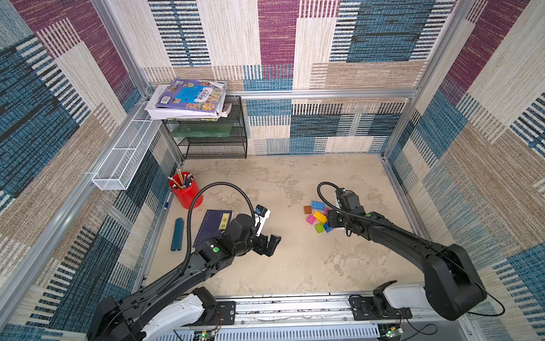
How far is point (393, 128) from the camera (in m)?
1.138
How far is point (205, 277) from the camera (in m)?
0.520
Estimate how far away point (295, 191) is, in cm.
107.8
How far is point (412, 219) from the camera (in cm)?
103.1
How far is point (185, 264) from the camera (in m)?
0.501
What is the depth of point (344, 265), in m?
0.855
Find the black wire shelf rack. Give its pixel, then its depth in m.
(226, 136), 0.962 m
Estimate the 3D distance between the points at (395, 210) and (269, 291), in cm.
68.1
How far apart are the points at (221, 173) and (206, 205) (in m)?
0.201
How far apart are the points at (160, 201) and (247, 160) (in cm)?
48.9
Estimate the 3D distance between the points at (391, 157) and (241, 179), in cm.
85.2
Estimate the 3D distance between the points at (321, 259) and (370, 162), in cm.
64.5
